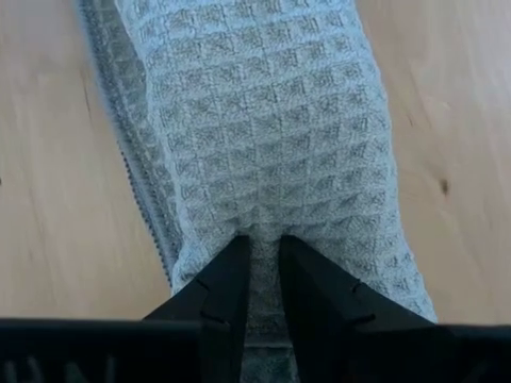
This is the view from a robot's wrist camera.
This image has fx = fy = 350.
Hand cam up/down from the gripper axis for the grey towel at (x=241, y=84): up
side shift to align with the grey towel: left 0.8cm
